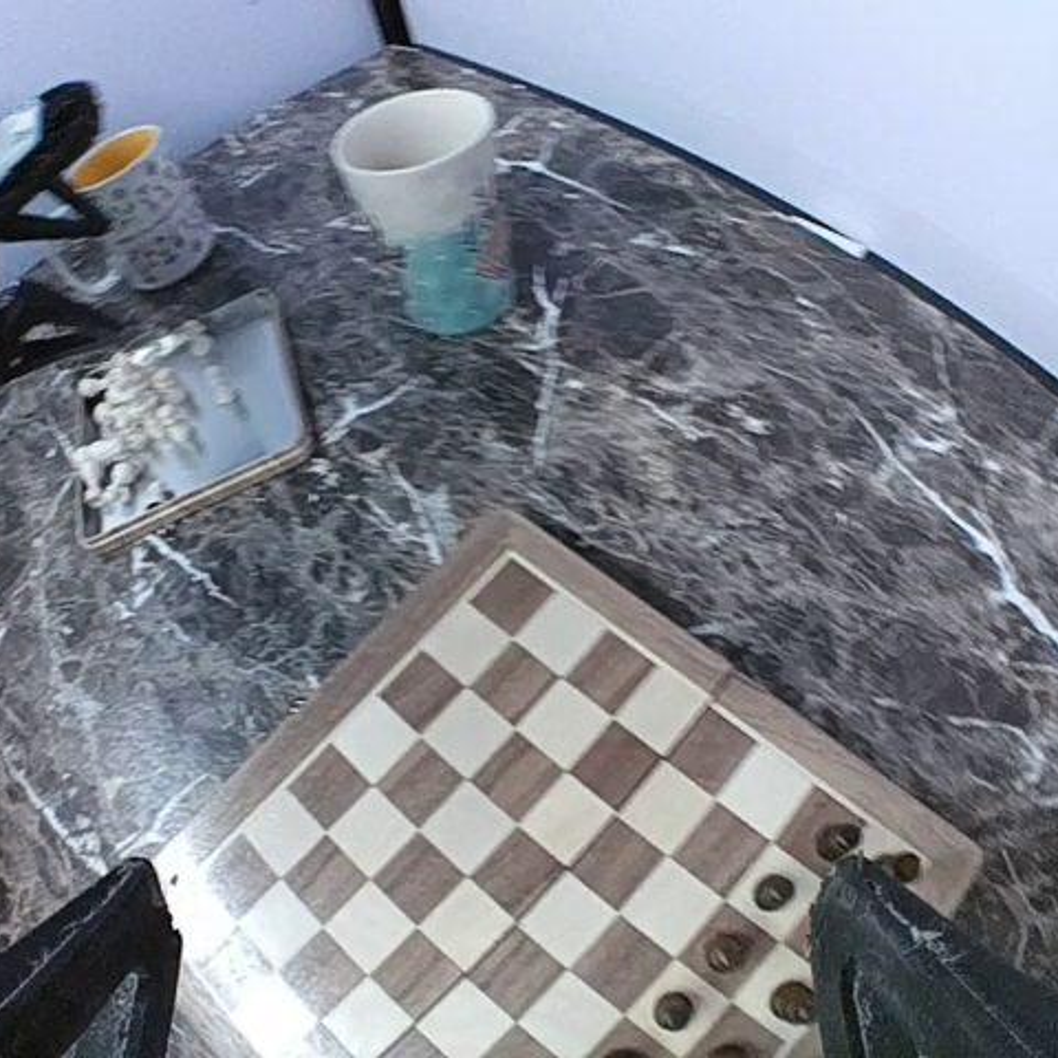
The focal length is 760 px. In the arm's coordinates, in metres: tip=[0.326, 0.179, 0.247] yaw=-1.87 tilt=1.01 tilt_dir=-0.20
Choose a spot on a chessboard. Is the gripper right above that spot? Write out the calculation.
Chessboard: pixel (538, 836)
Where the gripper would land: (579, 935)
Error right in the picture ≈ -0.015 m
Error up in the picture ≈ 0.043 m
Picture right, in the arm's axes = (cos(yaw), sin(yaw)) = (cos(-1.87), sin(-1.87)) = (-0.295, -0.956)
Picture up, in the arm's axes = (-sin(yaw), cos(yaw)) = (0.956, -0.295)
Move = error right × picture right + error up × picture up = -0.015 × (-0.295, -0.956) + 0.043 × (0.956, -0.295) = (0.046, 0.002) m
Goal = tip + move = (0.326, 0.179) + (0.046, 0.002) = (0.372, 0.181) m
Distance to move = √(0.046² + 0.002²) = 0.046 m
Lined up (within 0.02 m)? 0.046 ≥ 0.02, so no
